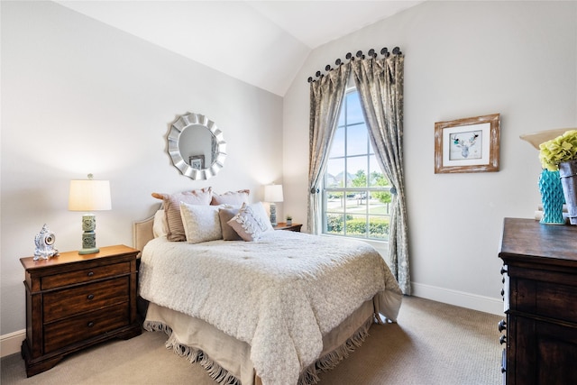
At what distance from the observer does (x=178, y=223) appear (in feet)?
8.43

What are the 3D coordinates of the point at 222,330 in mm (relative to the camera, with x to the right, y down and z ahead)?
(-405, 843, 1646)

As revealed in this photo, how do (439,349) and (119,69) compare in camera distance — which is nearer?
(439,349)

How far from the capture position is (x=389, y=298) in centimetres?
243

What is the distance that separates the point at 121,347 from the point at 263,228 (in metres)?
1.51

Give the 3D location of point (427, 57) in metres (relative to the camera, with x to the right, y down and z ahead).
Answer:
(1.56, -1.51, 3.01)

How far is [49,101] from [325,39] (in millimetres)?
3277

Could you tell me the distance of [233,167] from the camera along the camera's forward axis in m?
3.72

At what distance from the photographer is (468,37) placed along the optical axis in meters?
2.77

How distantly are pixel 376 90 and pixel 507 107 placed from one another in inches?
52.4

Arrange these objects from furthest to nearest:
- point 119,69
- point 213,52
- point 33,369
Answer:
point 213,52 → point 119,69 → point 33,369

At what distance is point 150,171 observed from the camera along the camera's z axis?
2863 mm

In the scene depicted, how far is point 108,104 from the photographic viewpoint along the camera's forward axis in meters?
2.57

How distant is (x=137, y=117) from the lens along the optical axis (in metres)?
2.77

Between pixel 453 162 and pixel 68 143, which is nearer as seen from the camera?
pixel 68 143

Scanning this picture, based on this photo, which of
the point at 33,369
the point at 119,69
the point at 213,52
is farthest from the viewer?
the point at 213,52

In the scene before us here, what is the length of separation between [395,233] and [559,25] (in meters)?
2.38

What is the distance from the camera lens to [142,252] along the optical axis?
254 cm

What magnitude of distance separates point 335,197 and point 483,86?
84.2 inches

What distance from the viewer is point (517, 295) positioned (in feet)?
2.31

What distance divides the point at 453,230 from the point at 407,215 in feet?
1.62

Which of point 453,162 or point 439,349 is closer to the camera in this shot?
point 439,349

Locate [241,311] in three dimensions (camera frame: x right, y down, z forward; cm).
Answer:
(-27, 69, 156)
